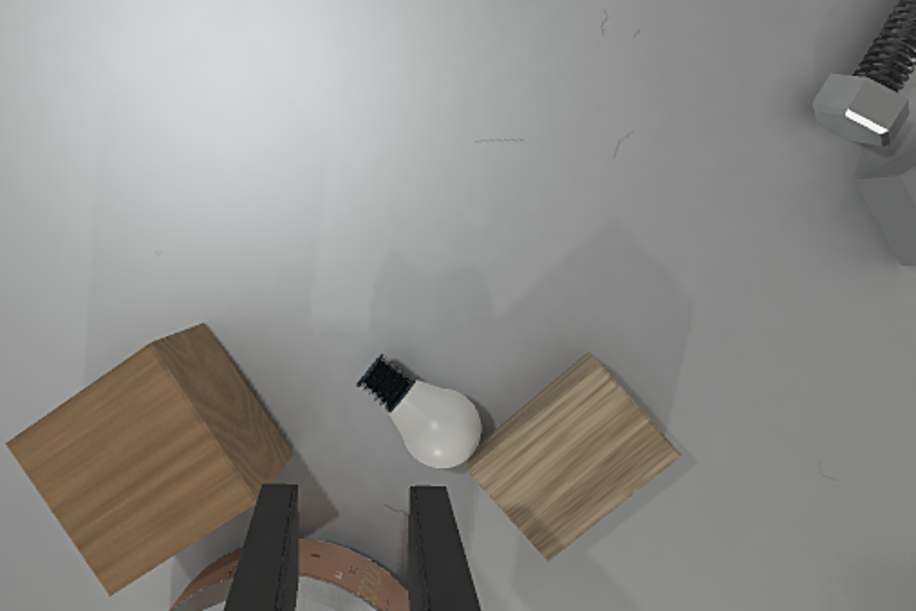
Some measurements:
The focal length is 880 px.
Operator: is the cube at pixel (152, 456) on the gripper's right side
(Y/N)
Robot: N
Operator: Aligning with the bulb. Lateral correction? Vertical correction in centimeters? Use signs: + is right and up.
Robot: [1.9, 0.4]
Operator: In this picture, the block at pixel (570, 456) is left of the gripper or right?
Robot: right
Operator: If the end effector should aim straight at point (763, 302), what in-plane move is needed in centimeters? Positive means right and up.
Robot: [10.9, 3.1]
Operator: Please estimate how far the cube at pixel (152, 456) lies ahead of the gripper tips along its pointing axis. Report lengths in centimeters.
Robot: 3.1
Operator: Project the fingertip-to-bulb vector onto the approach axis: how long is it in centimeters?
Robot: 5.1
